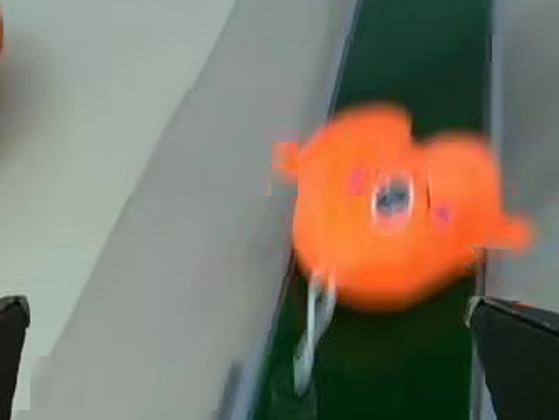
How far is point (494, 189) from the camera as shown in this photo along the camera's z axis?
0.275 meters

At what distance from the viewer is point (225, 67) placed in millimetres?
522

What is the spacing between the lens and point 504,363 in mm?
97

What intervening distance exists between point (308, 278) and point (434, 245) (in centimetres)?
5.5

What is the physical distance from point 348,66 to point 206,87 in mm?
134

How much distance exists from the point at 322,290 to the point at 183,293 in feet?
0.384

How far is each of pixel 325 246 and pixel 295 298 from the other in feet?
0.096

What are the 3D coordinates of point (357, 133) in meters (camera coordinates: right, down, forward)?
(0.032, -0.032, 0.292)

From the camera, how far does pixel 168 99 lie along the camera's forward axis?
19.43 inches

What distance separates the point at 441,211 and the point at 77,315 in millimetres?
205

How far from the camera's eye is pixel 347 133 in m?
0.293

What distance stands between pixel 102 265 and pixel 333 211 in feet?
0.567

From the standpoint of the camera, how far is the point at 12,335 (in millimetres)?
90

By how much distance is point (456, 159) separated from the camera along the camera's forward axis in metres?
0.274

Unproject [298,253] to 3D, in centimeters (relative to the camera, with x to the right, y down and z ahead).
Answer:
(0.7, 1.9, 28.0)

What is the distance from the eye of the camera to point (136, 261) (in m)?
0.384

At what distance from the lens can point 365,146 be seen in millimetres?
283

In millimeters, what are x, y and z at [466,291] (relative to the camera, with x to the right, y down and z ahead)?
(75, 34, 279)
